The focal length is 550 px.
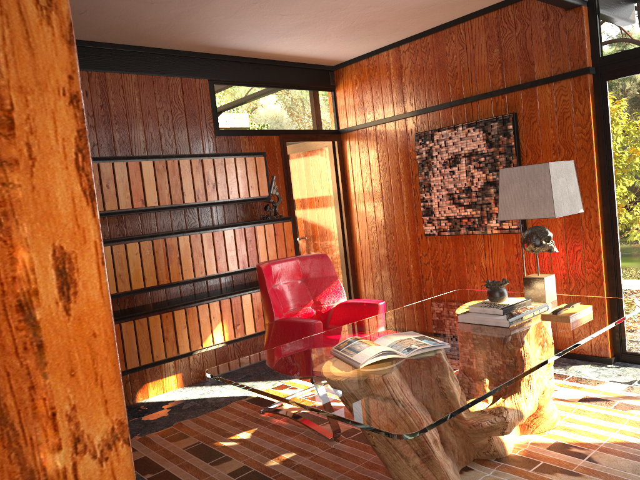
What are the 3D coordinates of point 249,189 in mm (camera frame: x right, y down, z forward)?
(-548, -392, 4319)

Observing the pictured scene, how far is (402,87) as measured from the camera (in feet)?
15.6

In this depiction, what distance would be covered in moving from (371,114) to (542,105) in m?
1.63

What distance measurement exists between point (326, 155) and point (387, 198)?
83 centimetres

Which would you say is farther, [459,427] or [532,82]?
[532,82]

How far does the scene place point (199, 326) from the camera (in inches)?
159

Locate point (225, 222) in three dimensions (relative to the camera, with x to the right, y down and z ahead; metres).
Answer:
(-0.77, -0.15, 4.54)

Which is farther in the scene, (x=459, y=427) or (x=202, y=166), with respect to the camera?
(x=202, y=166)

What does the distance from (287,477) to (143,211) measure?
2.03 metres

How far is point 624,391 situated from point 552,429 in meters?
0.71

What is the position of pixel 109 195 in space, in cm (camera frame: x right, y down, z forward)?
(-137, -29, 361)

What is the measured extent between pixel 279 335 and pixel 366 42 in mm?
2704

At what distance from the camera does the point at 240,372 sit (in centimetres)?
228

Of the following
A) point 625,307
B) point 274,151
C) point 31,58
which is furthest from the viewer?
point 274,151

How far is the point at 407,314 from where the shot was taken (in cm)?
304

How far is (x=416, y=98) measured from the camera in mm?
4657

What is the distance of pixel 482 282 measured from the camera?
4.40m

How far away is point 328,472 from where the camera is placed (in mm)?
2661

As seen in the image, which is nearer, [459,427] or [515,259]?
[459,427]

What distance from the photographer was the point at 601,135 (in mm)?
3650

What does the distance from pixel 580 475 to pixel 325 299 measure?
1.76 meters

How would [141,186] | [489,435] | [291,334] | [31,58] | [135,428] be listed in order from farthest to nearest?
[141,186] → [135,428] → [291,334] → [489,435] → [31,58]

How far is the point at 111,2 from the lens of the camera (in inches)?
127
